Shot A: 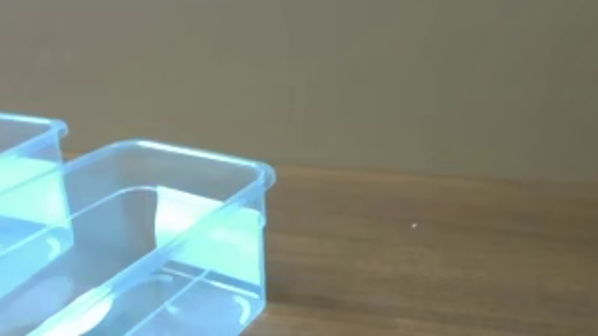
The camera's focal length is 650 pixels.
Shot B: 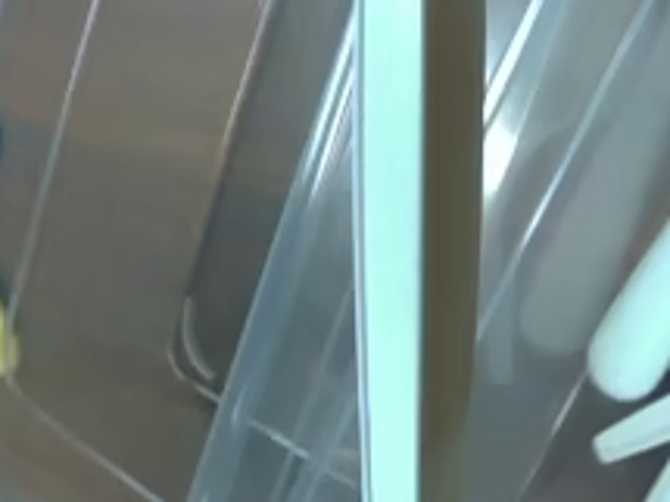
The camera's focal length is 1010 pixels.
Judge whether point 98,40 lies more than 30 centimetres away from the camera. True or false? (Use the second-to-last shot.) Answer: true
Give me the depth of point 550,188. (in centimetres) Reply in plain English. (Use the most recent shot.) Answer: The estimated depth of point 550,188 from the camera is 28.7 centimetres.
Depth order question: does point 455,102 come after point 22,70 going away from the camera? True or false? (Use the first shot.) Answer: false
